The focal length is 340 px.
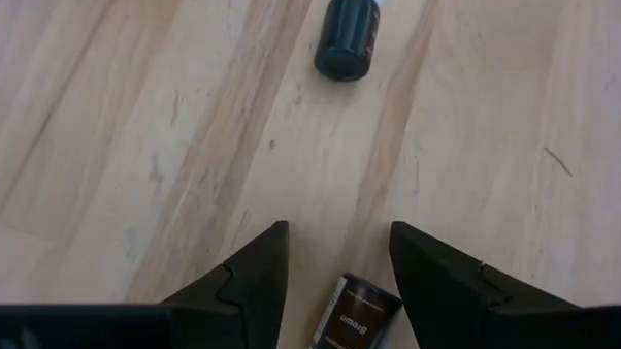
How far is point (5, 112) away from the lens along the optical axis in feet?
0.320

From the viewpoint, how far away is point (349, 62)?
0.101 meters

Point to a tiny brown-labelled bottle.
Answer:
(351,316)

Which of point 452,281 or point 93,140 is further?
point 93,140

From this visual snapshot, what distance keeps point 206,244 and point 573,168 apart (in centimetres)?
11.7

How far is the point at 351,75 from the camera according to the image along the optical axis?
4.13 inches

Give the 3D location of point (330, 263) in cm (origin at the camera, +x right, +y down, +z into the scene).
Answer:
(0.6, 2.7, 10.0)

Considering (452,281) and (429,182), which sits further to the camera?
(429,182)

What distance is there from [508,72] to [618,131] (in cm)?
4.1

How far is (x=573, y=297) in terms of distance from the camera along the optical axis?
0.102 metres

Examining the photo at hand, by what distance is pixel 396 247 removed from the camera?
0.327 ft

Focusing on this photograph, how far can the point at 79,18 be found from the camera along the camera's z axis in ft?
0.340

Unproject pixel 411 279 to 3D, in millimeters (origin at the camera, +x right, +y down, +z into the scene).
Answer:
(27, 28, 89)

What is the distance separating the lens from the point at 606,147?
109 millimetres

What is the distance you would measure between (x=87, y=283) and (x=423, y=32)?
0.422 feet

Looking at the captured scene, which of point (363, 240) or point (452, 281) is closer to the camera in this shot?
point (452, 281)

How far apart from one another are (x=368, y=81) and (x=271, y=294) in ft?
0.232

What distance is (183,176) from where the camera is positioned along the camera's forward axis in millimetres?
100
